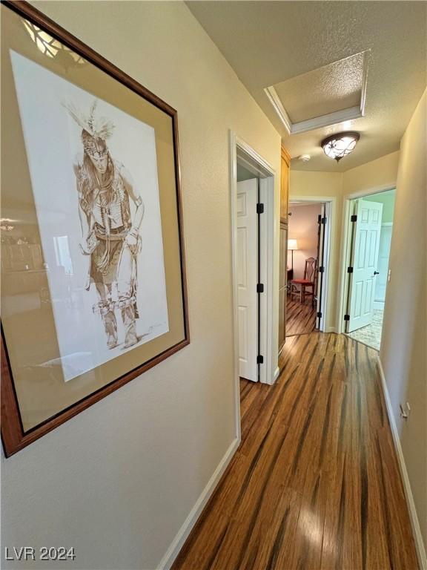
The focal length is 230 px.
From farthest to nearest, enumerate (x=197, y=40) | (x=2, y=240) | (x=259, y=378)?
(x=259, y=378) > (x=197, y=40) > (x=2, y=240)

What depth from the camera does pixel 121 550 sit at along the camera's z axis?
841 mm

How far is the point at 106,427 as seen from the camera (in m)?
0.76

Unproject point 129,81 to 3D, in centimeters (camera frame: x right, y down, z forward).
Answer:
(-27, -66, 76)

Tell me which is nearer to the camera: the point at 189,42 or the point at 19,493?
the point at 19,493

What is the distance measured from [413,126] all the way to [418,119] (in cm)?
18

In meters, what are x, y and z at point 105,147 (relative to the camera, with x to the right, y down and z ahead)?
(-0.33, -0.41, 0.70)

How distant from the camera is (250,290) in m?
2.43

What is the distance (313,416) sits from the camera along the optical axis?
2053 mm

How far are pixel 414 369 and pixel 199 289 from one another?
1.46 metres

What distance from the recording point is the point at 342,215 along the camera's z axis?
355 centimetres

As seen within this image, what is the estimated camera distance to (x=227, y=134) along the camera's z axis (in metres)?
1.37

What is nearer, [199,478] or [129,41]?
[129,41]

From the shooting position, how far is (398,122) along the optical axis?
2.07m

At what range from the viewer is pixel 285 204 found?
8.78 feet

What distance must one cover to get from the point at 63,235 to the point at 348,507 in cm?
197

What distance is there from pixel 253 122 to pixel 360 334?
358cm

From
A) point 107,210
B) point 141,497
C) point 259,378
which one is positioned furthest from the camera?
point 259,378

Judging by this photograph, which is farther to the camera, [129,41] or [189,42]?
[189,42]

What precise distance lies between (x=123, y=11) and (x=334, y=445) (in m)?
2.61

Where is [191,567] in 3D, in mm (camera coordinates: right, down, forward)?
(-104, 1343, 1106)

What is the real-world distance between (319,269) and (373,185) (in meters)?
1.37

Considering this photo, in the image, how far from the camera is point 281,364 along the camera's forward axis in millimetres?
2955
